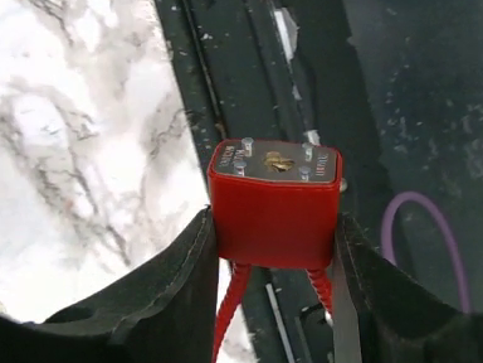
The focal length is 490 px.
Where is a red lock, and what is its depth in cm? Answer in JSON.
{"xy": [276, 189], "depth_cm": 12.0}
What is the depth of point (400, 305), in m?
0.08
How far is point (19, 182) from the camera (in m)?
0.31
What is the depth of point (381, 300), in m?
0.08
